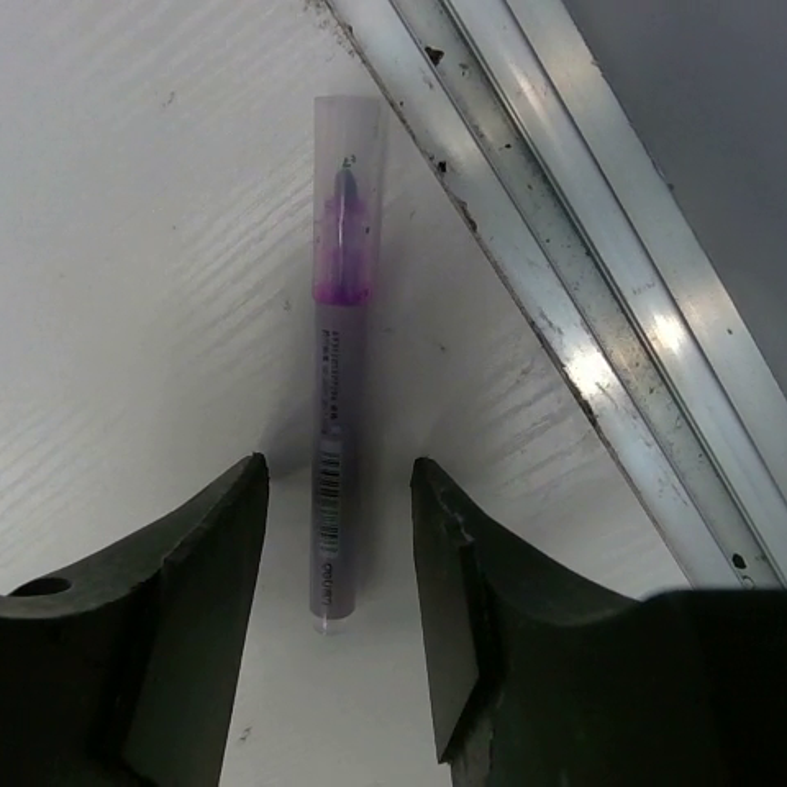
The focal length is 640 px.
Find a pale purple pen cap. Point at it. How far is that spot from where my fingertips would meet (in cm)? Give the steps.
Where the fingertips would meet: pixel (337, 474), depth ~ 14.9 cm
Pale purple pen cap: pixel (348, 122), depth ~ 12.5 cm
Forward = object depth - fingertip depth = 12.5 - 14.9 = -2.4 cm
Right of the fingertips ~ 0.3 cm
Down from the fingertips ~ -7.1 cm
Straight-line distance = sqrt(forward**2 + right**2 + down**2) = sqrt((-2.4)**2 + 0.3**2 + (-7.1)**2) = 7.5 cm
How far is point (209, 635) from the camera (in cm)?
9.7
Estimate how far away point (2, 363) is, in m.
0.15
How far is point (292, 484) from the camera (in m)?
0.15
